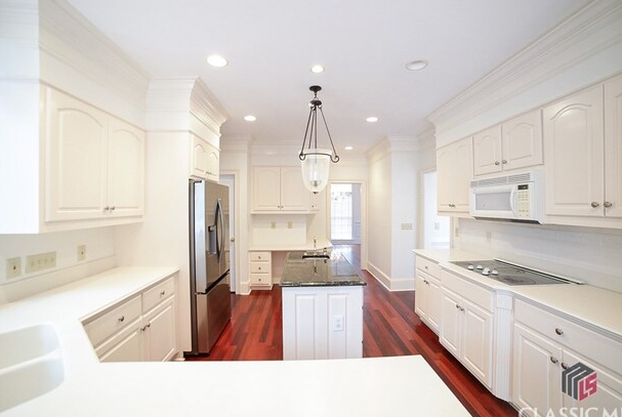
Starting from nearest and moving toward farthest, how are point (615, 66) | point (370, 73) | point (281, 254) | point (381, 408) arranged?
point (381, 408)
point (615, 66)
point (370, 73)
point (281, 254)

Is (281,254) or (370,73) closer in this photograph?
(370,73)

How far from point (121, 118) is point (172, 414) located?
7.37 feet

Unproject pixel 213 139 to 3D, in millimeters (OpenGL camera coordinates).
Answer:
(-1164, 830, -3125)

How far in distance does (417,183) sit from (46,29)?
14.7 ft

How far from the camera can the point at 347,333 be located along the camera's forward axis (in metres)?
2.12

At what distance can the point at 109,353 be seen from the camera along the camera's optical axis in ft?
5.44

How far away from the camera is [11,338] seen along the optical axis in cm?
125

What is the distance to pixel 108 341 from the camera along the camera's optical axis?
64.5 inches

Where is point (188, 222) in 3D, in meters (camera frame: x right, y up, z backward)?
(-1.17, -0.14, -2.50)

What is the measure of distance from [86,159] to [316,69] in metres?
1.81

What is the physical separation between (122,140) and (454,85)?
302cm

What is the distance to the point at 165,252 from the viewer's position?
2499mm

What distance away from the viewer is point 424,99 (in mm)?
2787

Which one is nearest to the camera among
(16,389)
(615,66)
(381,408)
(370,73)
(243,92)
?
(381,408)

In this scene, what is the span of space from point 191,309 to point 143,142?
5.44 ft

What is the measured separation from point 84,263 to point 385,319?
3224 mm

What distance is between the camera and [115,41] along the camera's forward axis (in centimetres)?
186

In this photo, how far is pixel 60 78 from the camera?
1.62m

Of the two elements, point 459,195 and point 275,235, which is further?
point 275,235

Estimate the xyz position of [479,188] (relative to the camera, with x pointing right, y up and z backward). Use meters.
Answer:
(1.58, 0.19, -2.37)

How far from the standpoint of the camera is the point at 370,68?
2.13 metres

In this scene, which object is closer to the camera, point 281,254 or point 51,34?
point 51,34
